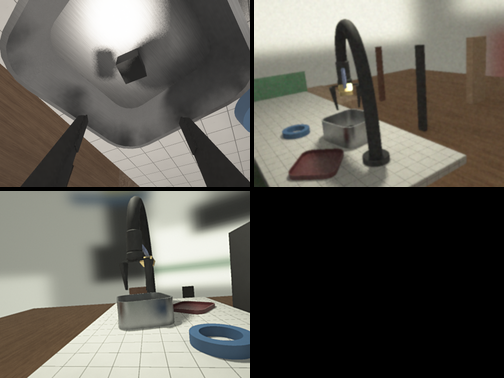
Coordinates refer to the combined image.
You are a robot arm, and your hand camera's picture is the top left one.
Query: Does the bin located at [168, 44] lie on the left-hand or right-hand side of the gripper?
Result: right
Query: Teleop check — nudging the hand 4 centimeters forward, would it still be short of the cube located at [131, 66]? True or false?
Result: true
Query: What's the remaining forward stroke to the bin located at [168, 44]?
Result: 10.3 centimeters
